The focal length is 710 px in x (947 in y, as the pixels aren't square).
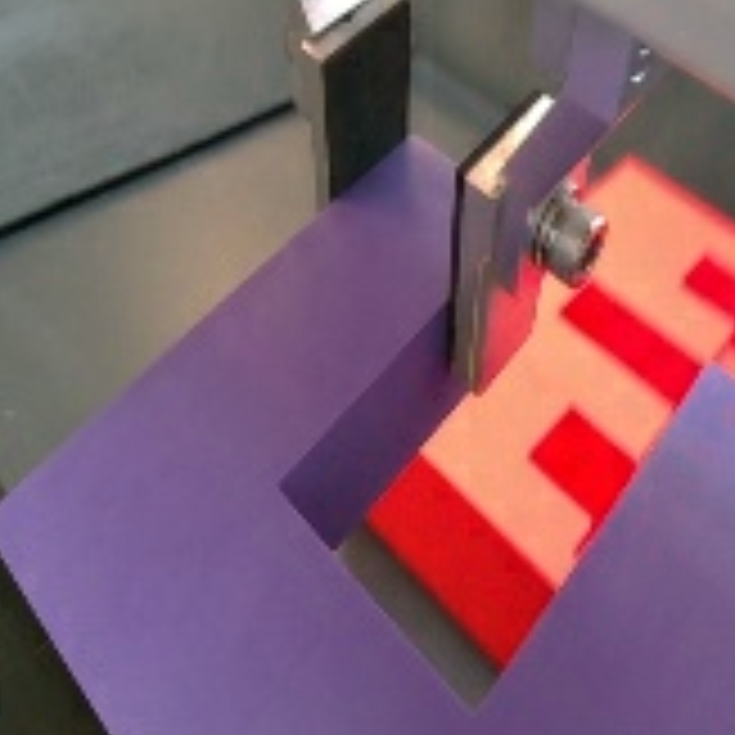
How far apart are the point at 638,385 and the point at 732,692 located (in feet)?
0.738

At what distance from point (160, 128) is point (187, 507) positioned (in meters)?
0.381

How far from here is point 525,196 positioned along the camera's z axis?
108mm

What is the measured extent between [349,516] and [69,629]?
0.050m

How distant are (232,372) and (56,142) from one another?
1.138ft

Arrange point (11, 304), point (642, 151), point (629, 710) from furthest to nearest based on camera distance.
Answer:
point (642, 151) > point (11, 304) > point (629, 710)

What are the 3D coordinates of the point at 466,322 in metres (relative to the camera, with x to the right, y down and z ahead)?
(0.017, -0.006, 0.121)

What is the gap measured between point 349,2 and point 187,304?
0.891 feet

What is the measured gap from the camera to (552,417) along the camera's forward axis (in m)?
0.283

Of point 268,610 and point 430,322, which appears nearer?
point 268,610

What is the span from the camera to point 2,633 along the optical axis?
0.254 m

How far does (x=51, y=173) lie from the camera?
407mm

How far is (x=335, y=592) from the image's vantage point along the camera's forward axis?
97 millimetres

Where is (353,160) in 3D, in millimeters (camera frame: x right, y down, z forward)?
(-2, -30, 138)

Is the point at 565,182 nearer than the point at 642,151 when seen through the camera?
Yes

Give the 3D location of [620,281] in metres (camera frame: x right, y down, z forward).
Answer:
(0.124, -0.031, 0.343)

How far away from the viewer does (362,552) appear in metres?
0.301

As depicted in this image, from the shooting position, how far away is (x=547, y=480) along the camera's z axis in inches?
10.39

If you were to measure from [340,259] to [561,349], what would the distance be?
0.656 feet

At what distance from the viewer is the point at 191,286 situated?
0.391 meters

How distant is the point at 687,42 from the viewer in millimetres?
61

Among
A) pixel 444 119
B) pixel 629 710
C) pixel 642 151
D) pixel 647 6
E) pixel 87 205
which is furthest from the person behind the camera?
pixel 444 119

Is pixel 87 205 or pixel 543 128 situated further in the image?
pixel 87 205
